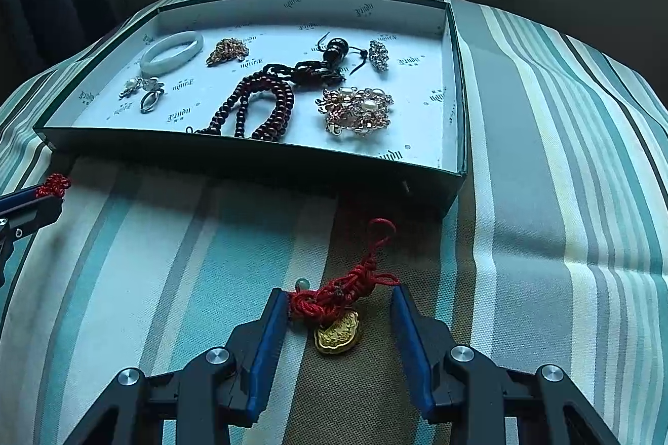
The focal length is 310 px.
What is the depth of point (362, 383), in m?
0.11
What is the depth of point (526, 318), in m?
0.12
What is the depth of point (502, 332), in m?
0.12
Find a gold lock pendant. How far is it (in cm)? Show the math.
Location: (338, 337)
Endpoints: (316, 348), (360, 323)
Apparent size = √((360 − 316)² + (348 − 323)²) = 51 px
Real size ≈ 2.0 cm
Distance from the camera = focal length × real size ÷ apparent size = 310 × 2.0 ÷ 51 = 12.2 cm
